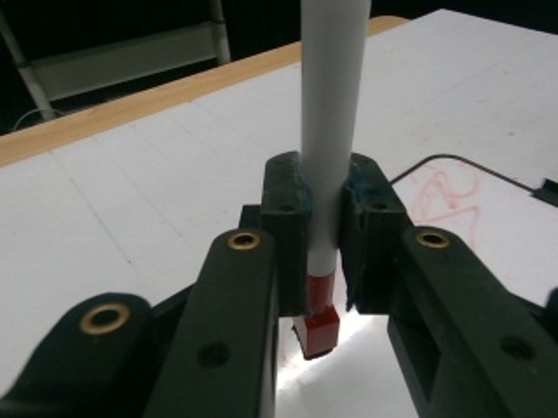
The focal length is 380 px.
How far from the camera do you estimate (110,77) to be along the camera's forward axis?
60.05 inches

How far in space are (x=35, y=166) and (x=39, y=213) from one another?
0.195ft

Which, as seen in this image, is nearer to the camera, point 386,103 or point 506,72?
point 386,103

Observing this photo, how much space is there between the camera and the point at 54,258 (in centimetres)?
21.1

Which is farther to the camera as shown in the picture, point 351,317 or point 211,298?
point 351,317

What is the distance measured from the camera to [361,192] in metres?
0.085

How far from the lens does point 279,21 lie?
1.696m

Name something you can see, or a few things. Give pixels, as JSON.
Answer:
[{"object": "upright red-tipped marker", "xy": [326, 157]}]

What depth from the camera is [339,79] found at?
0.073 m

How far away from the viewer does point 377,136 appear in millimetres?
285

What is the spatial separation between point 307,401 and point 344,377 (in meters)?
0.017

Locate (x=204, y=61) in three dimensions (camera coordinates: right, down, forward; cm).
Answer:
(-33.1, -66.4, 172.0)

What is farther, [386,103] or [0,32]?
[0,32]

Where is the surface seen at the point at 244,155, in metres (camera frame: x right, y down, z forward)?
(-0.024, -0.039, 0.277)

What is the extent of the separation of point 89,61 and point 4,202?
142.8cm

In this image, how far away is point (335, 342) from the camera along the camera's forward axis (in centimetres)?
11.1

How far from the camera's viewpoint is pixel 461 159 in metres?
0.250

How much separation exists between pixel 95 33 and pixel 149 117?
1358 mm
